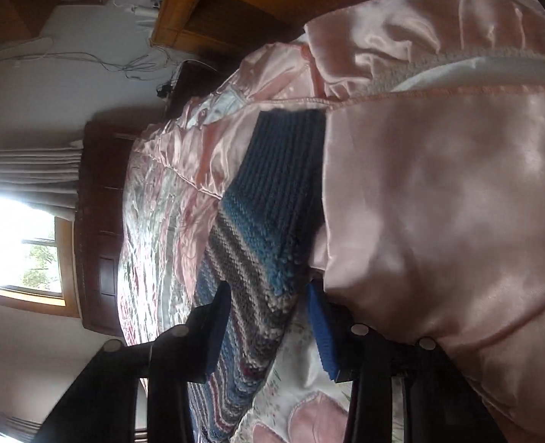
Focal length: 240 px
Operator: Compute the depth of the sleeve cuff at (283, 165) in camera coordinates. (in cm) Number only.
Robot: 12.6
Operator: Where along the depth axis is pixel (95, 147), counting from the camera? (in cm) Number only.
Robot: 125.8
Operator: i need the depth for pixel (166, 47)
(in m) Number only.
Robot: 1.313
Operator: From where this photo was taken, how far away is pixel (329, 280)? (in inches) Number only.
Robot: 3.8
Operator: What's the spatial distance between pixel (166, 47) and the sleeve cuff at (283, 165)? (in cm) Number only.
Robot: 196.6
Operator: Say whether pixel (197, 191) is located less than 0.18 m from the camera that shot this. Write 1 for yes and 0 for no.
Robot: 0
